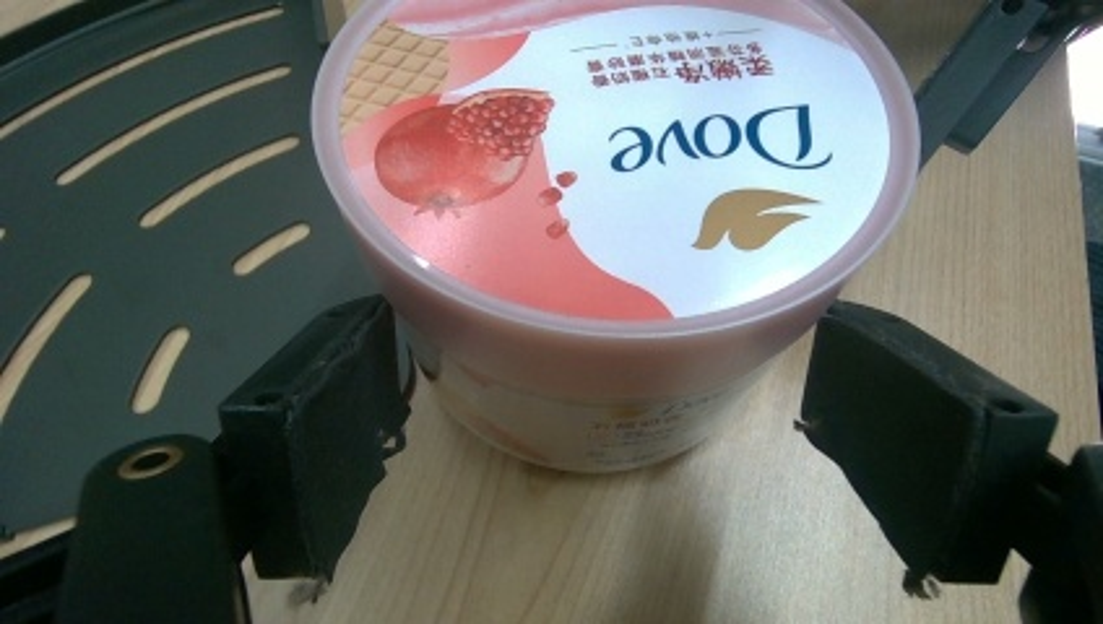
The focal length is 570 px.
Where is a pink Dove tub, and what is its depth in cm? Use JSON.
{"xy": [623, 198], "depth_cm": 7.2}
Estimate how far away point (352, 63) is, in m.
0.083
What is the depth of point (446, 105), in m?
0.079
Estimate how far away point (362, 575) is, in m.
0.127
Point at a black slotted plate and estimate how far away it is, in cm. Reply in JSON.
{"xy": [152, 276], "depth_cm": 16.9}
